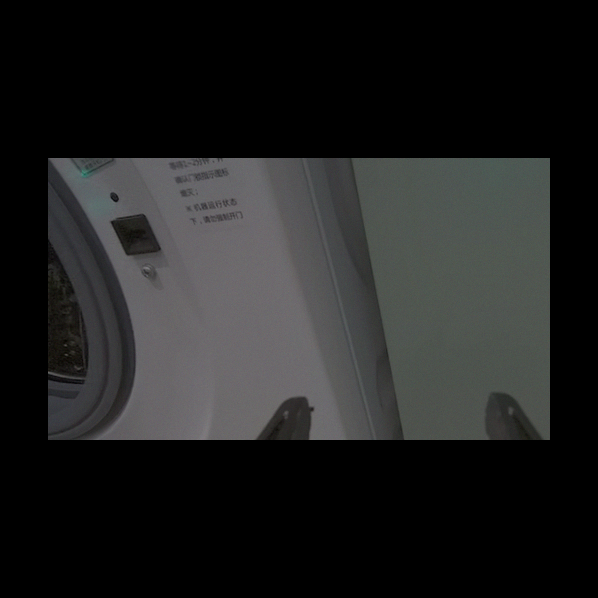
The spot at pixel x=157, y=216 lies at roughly 27 cm from the camera.
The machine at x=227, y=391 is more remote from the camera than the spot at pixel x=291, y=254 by 6 cm.
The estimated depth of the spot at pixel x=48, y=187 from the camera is 28 cm.
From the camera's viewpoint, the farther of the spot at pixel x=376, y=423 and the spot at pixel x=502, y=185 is the spot at pixel x=376, y=423.
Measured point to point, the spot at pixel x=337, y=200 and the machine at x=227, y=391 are 15 cm apart.
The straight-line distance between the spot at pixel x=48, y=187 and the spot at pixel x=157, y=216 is 7 cm.
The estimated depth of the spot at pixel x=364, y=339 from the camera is 27 cm.
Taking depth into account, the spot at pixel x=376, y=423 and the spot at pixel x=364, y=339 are 7 cm apart.
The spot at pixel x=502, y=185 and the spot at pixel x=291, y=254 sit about 11 cm from each other.
